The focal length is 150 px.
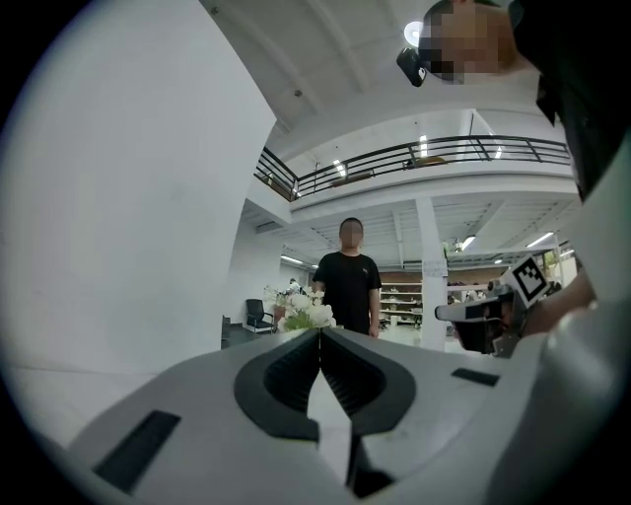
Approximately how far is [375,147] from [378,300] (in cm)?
569.4

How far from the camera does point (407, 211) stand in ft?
8.191

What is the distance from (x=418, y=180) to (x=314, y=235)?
263.4 cm

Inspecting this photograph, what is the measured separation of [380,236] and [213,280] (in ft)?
12.249

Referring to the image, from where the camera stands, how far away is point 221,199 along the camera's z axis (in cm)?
47.6

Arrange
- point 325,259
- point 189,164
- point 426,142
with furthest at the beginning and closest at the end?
point 426,142
point 325,259
point 189,164

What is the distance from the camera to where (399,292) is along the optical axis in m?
5.356

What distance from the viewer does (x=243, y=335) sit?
2.531 metres

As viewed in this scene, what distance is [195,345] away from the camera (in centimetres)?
35.5

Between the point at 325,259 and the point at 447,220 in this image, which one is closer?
the point at 325,259

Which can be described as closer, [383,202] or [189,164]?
[189,164]

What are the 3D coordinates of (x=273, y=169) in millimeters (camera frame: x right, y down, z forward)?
(-976, -1903, 2999)

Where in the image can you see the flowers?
(306, 314)

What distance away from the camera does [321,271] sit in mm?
1179

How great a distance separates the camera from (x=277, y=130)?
160.06 inches

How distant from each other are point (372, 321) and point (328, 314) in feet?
2.719

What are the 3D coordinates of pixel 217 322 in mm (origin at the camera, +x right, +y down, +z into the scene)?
(-350, 240, 437)

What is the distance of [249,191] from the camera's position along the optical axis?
2.183 meters
